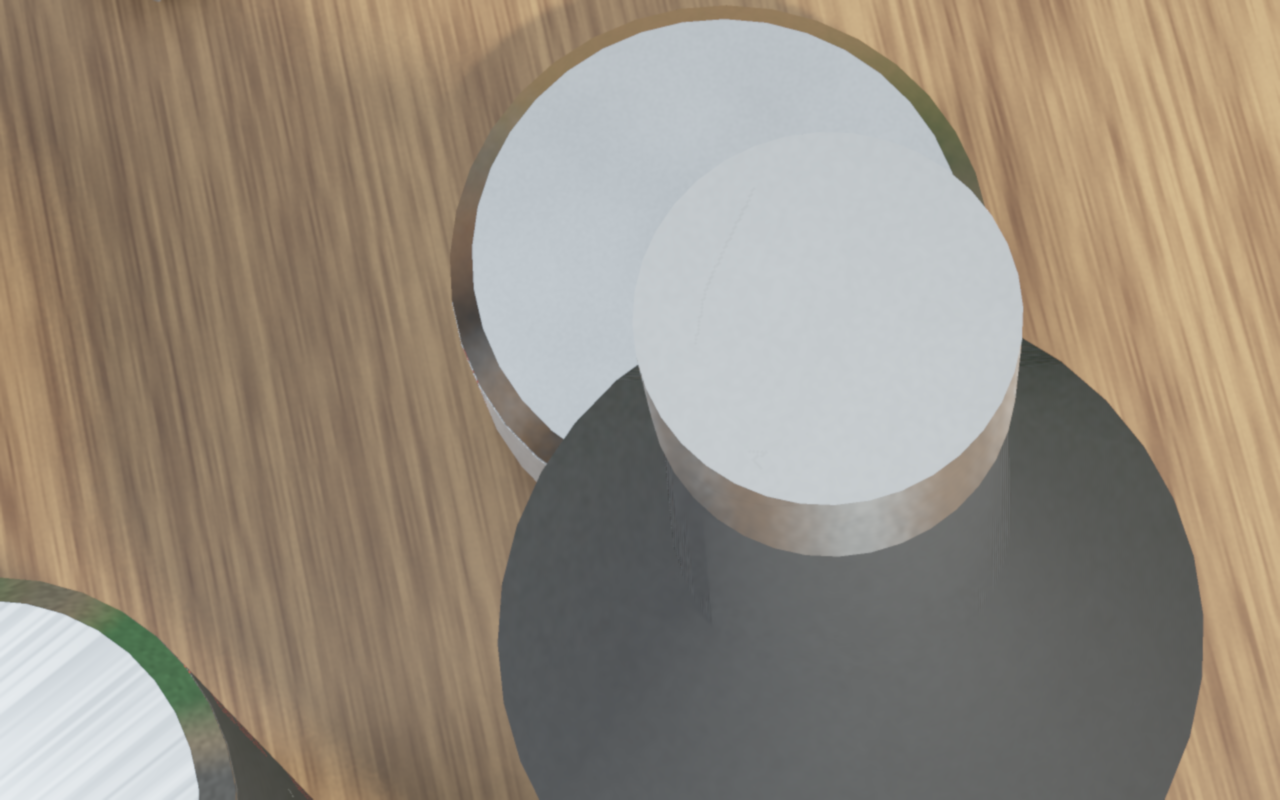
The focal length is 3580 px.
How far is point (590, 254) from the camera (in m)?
0.558
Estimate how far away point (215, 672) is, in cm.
58.0
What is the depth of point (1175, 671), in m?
0.374
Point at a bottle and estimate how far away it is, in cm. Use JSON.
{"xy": [846, 522], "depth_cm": 27.7}
